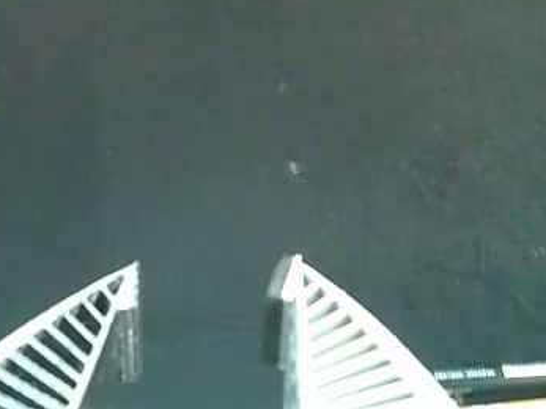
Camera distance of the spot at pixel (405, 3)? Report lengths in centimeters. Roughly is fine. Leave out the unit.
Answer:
43
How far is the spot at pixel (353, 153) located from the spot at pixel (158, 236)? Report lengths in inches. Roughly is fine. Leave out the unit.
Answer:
4
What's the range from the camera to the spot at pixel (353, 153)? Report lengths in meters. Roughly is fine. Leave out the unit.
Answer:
0.39
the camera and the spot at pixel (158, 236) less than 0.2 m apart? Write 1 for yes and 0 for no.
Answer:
0
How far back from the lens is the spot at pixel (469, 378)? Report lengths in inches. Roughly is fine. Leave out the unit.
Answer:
14
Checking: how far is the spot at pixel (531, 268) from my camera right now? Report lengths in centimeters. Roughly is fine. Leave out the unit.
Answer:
37
